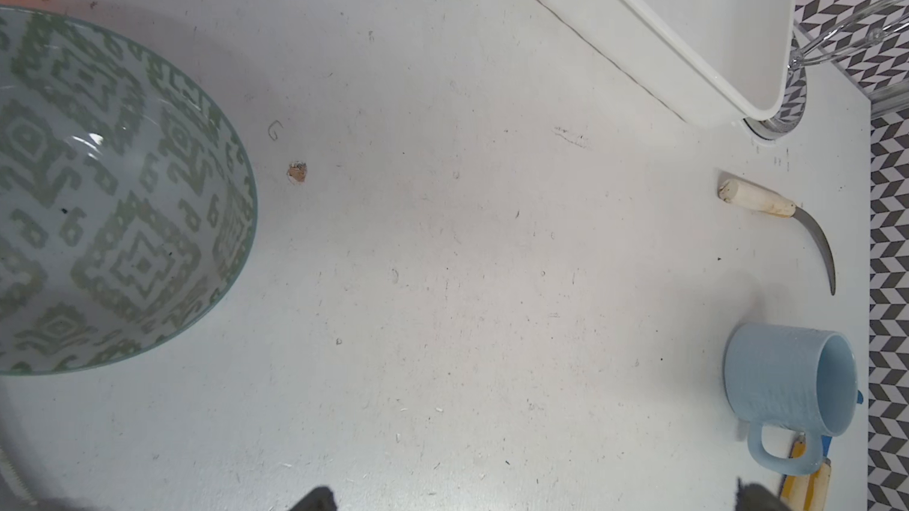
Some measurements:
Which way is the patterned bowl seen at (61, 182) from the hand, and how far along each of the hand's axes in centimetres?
Travel 19.2 cm to the left, 4.1 cm up and 10.6 cm forward.

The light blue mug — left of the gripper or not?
No.

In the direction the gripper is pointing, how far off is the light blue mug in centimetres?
22.8 cm forward.

